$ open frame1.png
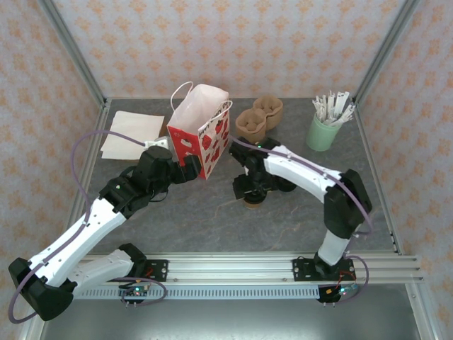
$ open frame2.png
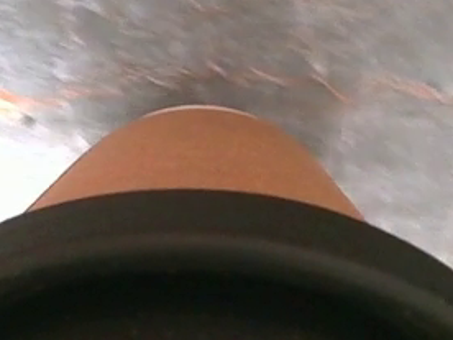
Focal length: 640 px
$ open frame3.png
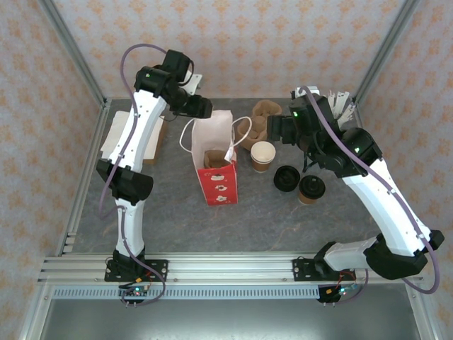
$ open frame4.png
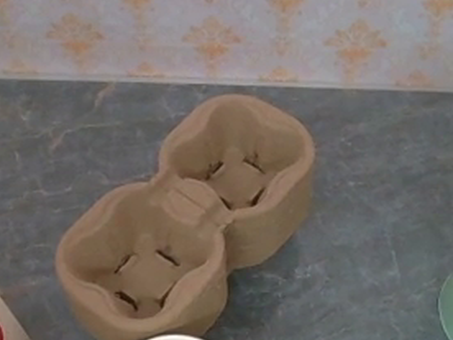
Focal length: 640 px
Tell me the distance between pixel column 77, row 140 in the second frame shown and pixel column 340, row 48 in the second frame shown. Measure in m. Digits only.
0.069

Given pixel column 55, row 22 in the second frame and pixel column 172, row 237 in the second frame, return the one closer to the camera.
pixel column 172, row 237 in the second frame

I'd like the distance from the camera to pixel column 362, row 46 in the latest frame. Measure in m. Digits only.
0.663

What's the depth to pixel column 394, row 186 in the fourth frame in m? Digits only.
0.601

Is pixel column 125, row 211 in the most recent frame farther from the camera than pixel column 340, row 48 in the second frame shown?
yes

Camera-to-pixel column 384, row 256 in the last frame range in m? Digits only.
0.556

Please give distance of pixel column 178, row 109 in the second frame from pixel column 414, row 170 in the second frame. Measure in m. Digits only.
0.064

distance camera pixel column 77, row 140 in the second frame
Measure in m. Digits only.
0.165

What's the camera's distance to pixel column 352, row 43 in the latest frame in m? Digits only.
0.662

